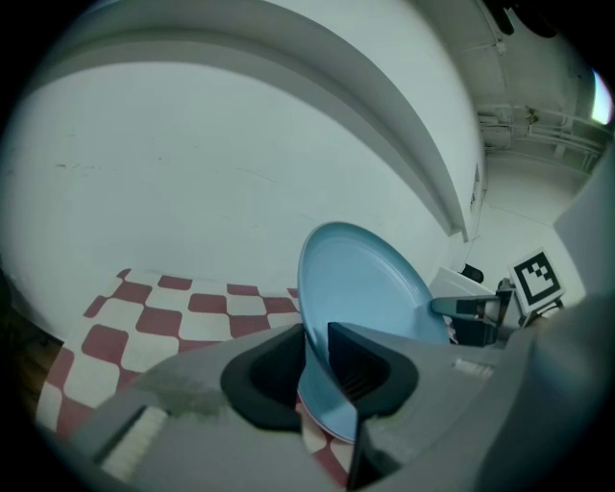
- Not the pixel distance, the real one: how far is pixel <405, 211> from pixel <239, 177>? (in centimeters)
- around 81.5cm
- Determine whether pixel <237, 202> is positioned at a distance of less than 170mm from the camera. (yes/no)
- no
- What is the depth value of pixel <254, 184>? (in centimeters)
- around 36.9cm
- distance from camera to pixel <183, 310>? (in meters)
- around 0.218m
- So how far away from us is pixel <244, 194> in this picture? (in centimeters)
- around 36.7cm
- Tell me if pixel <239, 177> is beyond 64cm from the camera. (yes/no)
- no
